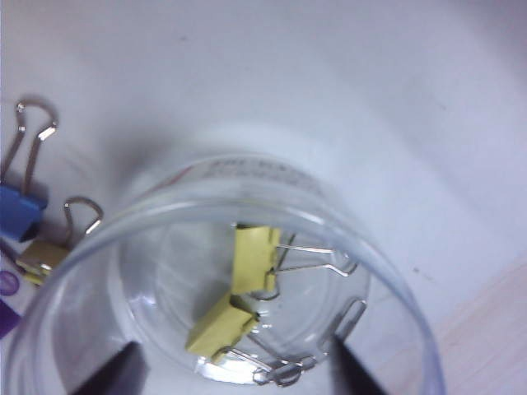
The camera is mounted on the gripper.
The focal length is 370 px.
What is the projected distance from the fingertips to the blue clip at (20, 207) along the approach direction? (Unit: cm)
4.9 cm
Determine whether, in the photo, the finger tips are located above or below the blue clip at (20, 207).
Below
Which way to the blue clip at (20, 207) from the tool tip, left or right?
Left
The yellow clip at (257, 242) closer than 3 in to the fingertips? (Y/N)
Y
